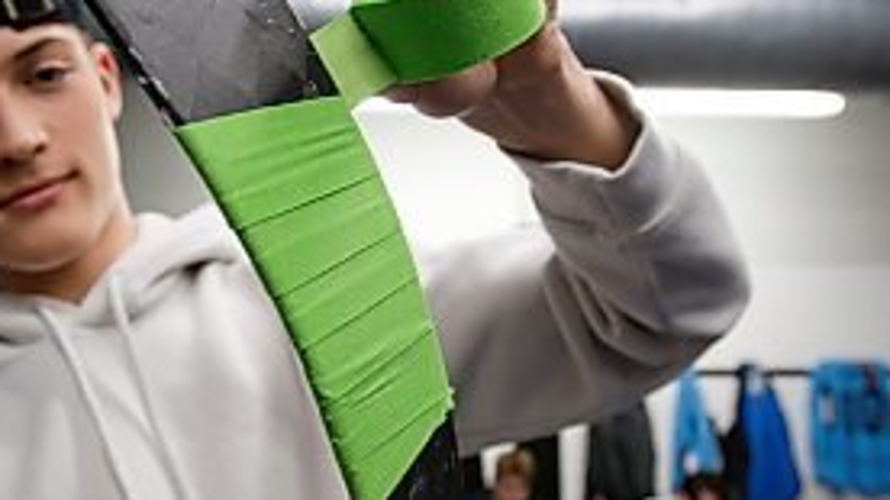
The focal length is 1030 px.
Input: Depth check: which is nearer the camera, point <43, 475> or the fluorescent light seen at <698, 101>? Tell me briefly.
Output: Looks like point <43, 475>.
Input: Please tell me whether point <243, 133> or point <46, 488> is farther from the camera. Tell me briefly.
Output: I think point <46, 488>.
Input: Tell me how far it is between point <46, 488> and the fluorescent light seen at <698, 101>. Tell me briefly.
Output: They're about 187.7 cm apart.
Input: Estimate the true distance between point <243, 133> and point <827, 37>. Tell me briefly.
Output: My estimate is 265.8 cm.
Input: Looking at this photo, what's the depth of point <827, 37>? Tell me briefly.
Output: Maybe 260.3 cm.
